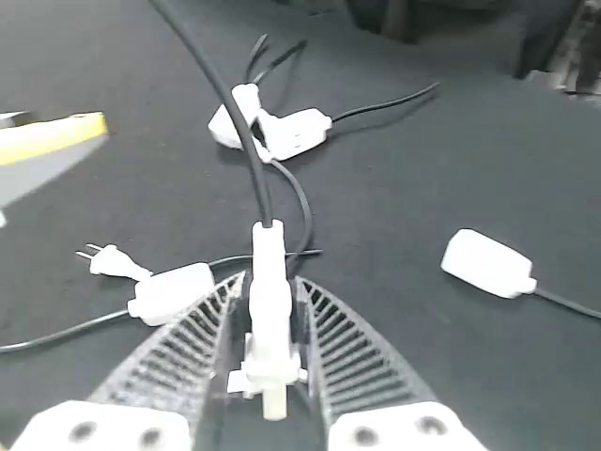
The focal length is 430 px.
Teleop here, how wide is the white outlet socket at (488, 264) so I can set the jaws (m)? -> Width-wise, the white outlet socket at (488, 264) comes in at 0.033 meters.
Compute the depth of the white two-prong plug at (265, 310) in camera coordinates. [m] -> The white two-prong plug at (265, 310) lies at roughly 0.118 meters from the camera.
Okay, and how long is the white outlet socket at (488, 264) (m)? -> The actual length of the white outlet socket at (488, 264) is close to 0.063 meters.
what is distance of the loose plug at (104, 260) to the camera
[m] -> The distance from the camera to the loose plug at (104, 260) is 0.301 meters.
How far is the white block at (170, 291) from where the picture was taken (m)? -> From the viewpoint of this photo, the white block at (170, 291) is 0.278 meters away.
